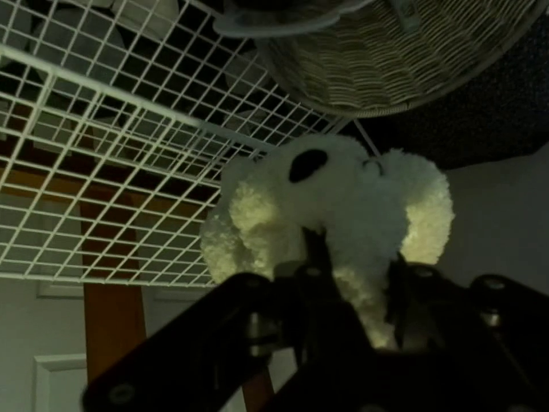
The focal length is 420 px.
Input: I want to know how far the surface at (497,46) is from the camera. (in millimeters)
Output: 444 millimeters
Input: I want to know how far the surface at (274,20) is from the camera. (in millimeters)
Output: 270 millimeters
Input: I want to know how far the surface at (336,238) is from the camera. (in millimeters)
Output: 151 millimeters
